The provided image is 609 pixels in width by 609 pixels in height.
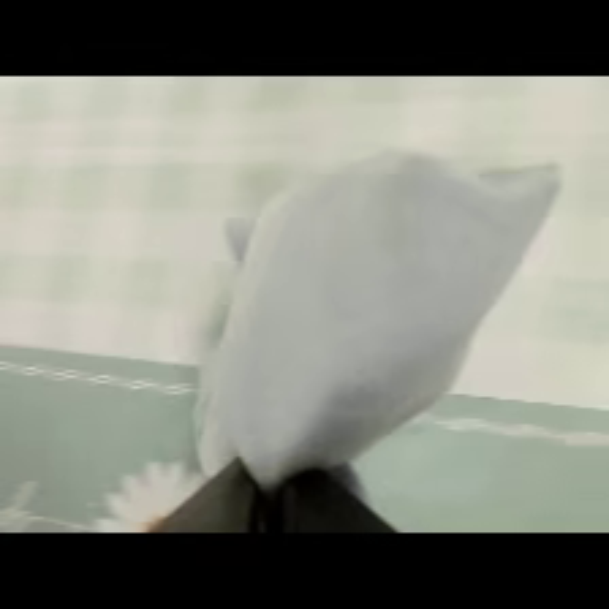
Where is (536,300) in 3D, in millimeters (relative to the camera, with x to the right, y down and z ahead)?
(166, -23, 380)

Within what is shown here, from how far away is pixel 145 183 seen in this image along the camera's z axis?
50.5cm

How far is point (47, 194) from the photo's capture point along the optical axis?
542 mm

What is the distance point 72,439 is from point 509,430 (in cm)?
31.8

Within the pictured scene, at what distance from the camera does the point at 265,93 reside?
0.465 meters

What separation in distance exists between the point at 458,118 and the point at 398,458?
225mm

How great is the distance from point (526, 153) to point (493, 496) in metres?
0.213

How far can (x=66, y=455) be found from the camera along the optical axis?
0.483m

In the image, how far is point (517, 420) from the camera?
1.237 feet

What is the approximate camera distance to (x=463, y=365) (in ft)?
1.288

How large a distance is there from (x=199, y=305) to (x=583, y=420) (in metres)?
0.268

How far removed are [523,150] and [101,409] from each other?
34.8 centimetres

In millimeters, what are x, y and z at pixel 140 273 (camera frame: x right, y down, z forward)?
(-99, -53, 499)

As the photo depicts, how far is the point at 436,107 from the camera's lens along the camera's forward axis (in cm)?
41.5

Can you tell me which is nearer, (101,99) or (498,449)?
(498,449)

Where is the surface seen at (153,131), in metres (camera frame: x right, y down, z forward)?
(-0.089, -0.167, 0.504)

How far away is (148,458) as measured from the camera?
45.9cm

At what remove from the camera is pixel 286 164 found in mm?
456

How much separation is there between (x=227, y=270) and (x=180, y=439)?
0.424ft
